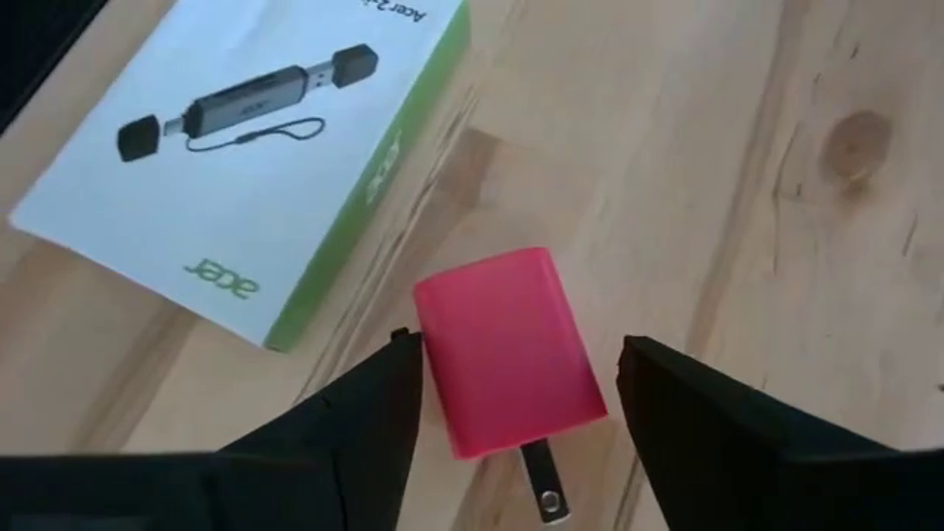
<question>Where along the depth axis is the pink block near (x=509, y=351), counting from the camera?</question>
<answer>about 3.9 inches</answer>
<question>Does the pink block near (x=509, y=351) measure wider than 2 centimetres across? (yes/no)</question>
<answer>yes</answer>
